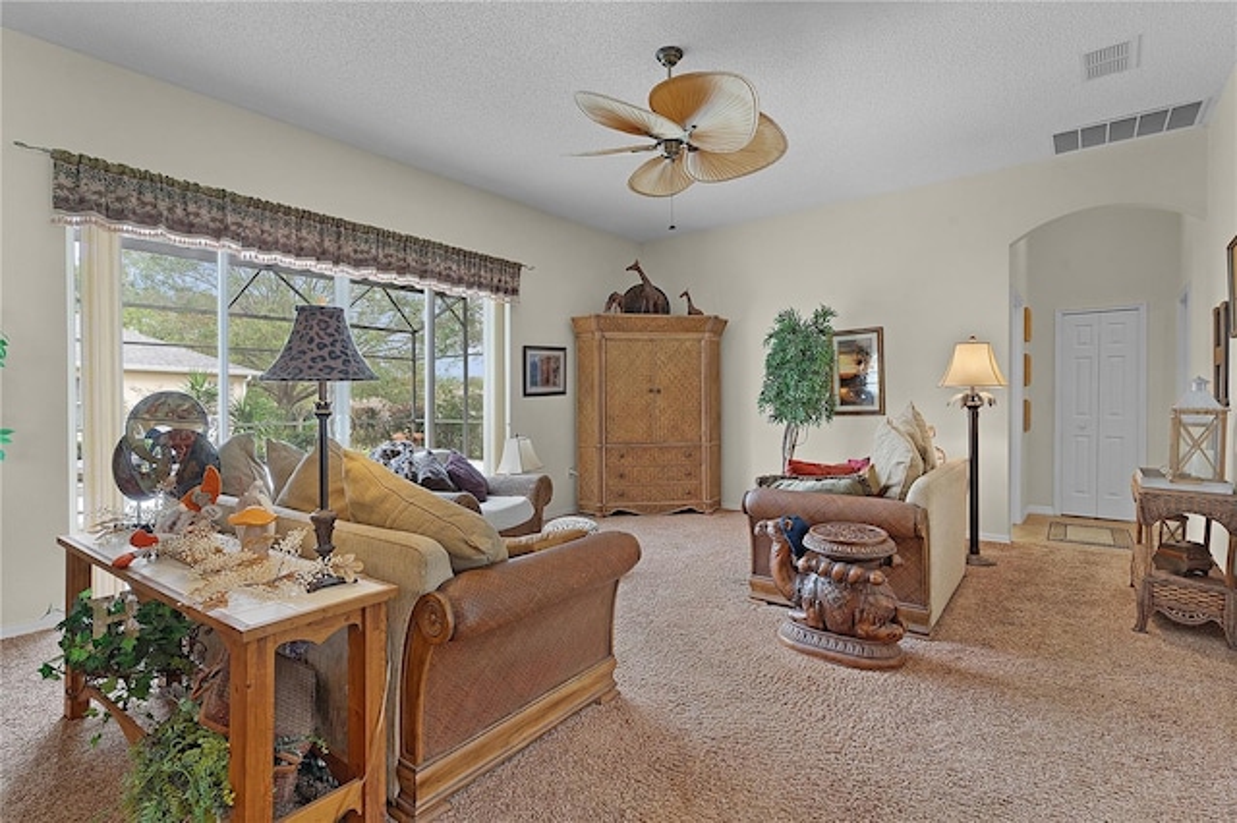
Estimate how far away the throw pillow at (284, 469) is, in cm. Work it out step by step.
Edge pixels: (273, 439), (273, 500)
True size ≈ 26.0 cm
Size in pixels = 500 − 439 = 61 px
Focal length ≈ 630 px
Depth = focal length × true size / size in pixels = 630 × 26.0 / 61 = 268.5 cm
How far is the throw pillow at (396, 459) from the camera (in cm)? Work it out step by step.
Edge pixels: (371, 451), (418, 481)
True size ≈ 37.1 cm
Size in pixels = √((418 − 371)² + (481 − 451)²) = 56 px
Depth = focal length × true size / size in pixels = 630 × 37.1 / 56 = 417.4 cm
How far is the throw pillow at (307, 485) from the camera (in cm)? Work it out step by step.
Edge pixels: (336, 441), (336, 515)
True size ≈ 26.5 cm
Size in pixels = 515 − 441 = 74 px
Depth = focal length × true size / size in pixels = 630 × 26.5 / 74 = 225.6 cm
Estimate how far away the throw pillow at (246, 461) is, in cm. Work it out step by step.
Edge pixels: (231, 436), (246, 490)
True size ≈ 25.2 cm
Size in pixels = √((246 − 231)² + (490 − 436)²) = 56 px
Depth = focal length × true size / size in pixels = 630 × 25.2 / 56 = 283.5 cm
